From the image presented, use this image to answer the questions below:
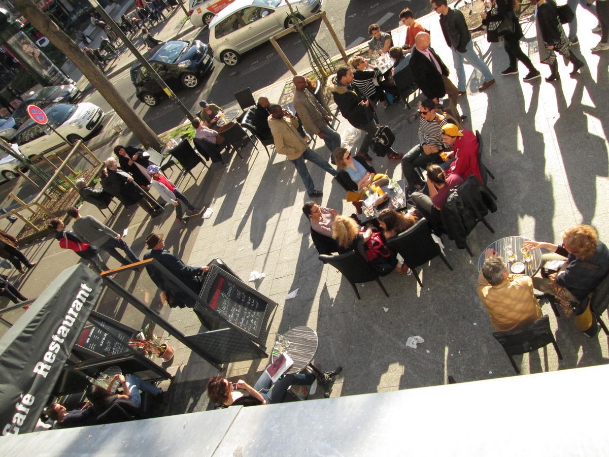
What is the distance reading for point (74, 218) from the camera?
8.38 m

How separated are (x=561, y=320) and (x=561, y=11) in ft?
16.1

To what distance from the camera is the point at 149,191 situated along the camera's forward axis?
11797mm

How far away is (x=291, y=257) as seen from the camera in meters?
7.42

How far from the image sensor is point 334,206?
7836mm

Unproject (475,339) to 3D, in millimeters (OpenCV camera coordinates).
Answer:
(1882, 1218, 4805)

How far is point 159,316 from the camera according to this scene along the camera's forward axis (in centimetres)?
581

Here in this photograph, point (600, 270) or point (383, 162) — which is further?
point (383, 162)

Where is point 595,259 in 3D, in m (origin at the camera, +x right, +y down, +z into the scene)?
(2.53, 0.27, 3.80)

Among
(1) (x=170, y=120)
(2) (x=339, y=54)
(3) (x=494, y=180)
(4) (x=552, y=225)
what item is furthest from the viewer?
(1) (x=170, y=120)

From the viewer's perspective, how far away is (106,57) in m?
25.8

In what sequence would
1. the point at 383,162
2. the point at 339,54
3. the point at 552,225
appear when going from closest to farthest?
1. the point at 552,225
2. the point at 383,162
3. the point at 339,54

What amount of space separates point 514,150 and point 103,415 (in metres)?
6.70

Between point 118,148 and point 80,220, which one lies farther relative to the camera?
point 118,148

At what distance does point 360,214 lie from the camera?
21.2 ft

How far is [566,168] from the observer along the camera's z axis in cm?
584

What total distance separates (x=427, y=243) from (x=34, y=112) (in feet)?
40.0

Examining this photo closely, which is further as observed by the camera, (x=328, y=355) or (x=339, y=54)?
(x=339, y=54)

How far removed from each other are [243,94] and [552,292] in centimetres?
910

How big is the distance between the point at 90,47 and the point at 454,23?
2820 cm

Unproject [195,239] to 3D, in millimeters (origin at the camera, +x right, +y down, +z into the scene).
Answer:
(-2318, 232, 9312)

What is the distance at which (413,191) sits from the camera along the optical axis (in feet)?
21.1

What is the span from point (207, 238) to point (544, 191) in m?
6.23
